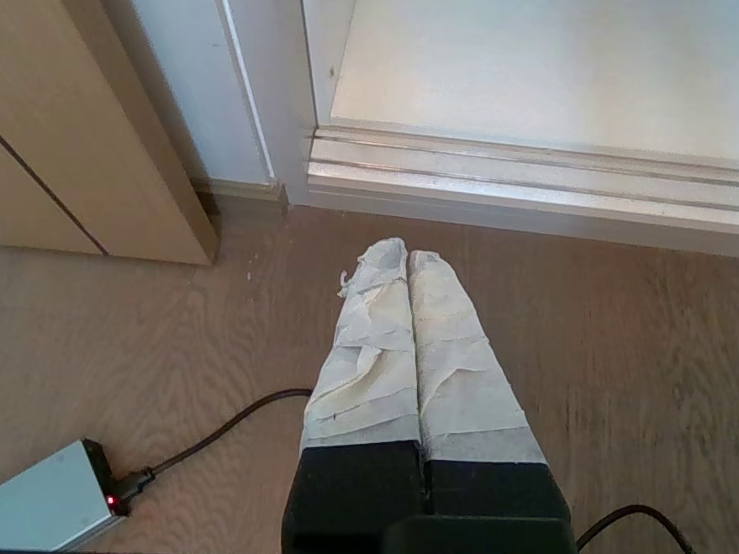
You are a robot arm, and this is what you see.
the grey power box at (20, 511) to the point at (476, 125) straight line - 0.761 m
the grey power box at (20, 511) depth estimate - 0.575 m
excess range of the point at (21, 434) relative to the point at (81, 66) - 0.235 m
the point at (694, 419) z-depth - 0.706 m
